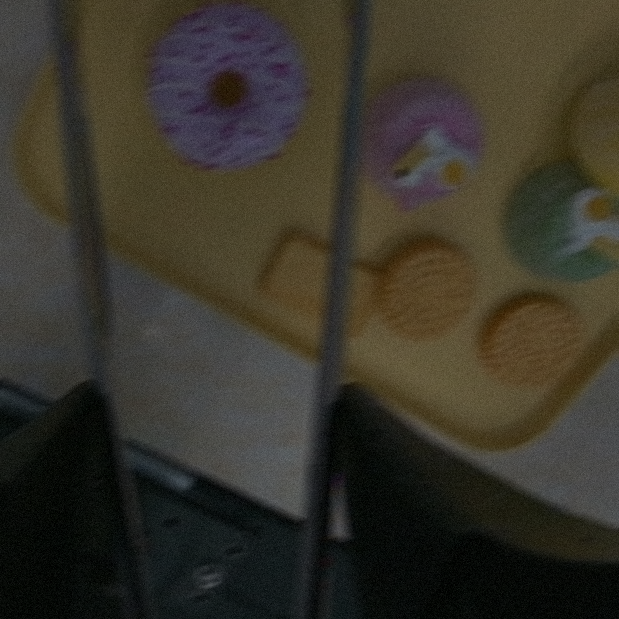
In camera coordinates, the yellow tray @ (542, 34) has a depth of 11.5 inches.
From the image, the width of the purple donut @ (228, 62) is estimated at 2.5 inches.
